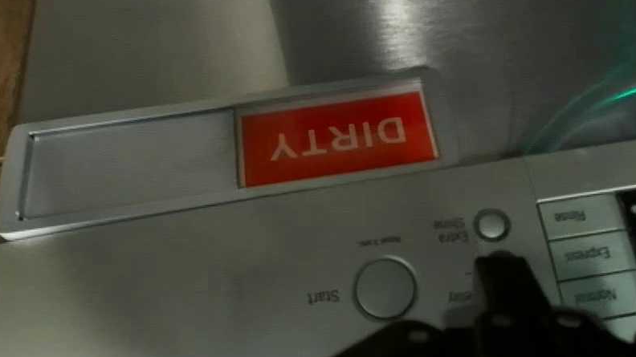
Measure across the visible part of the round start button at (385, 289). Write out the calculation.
Real size ≈ 2.2 cm
Opposite edges: (353, 289), (416, 289)
Size in the image = 416 - 353 = 63 px
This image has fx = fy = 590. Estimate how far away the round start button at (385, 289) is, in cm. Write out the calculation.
Depth = focal length · real size / size in the image = 590 · 2.2 / 63 = 20.6 cm
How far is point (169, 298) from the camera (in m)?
0.204
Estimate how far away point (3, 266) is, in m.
0.211
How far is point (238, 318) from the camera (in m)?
0.200
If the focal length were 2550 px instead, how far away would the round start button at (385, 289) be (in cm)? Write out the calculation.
Depth = focal length · real size / size in the image = 2550 · 2.2 / 63 = 89.0 cm
